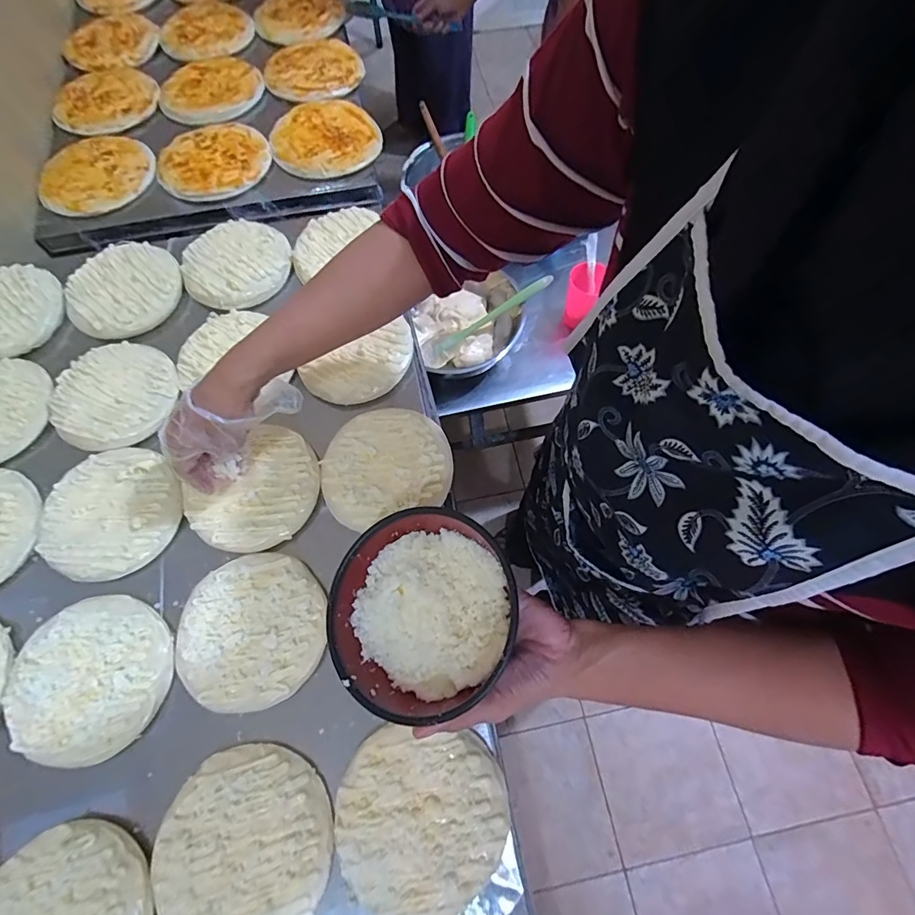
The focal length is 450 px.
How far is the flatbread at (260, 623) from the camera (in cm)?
44.6
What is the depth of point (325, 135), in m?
0.819
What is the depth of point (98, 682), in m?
0.418
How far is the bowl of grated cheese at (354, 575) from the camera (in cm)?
33.3
